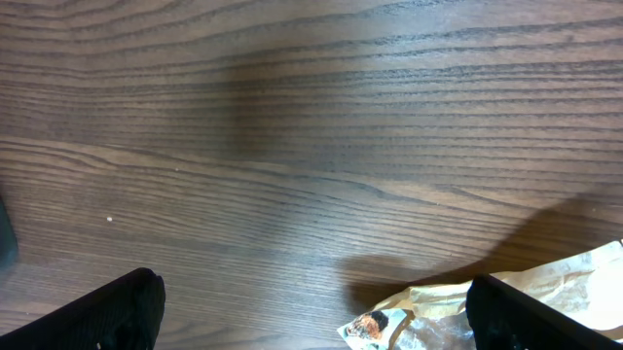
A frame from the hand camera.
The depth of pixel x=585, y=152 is 21 cm.
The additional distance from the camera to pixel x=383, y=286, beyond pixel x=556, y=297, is 7 cm.
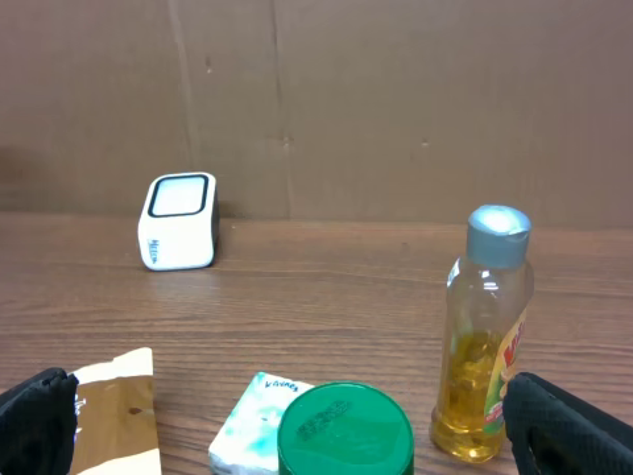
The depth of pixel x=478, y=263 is 23 cm.
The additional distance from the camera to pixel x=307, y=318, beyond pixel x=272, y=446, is 16 cm.
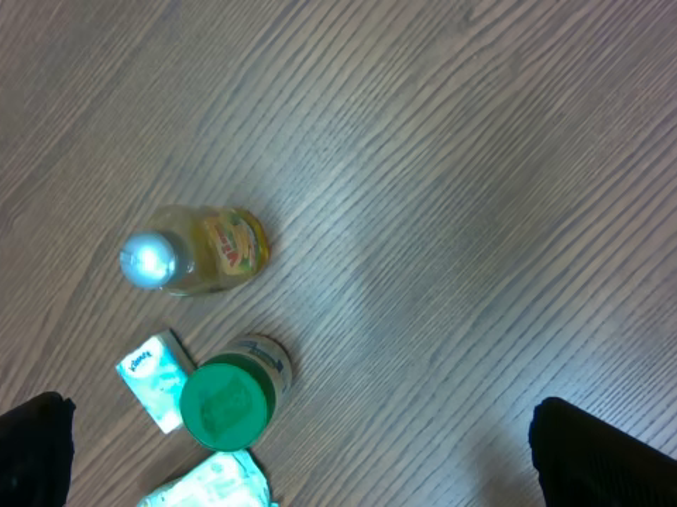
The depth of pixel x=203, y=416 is 32 cm.
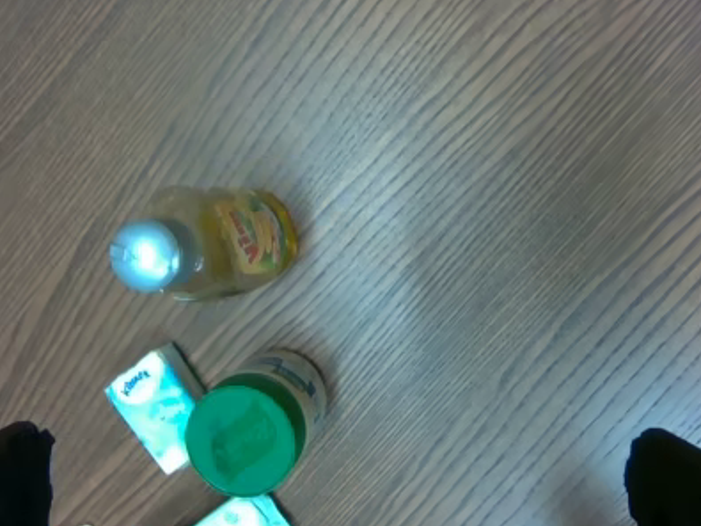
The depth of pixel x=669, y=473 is 8 cm.
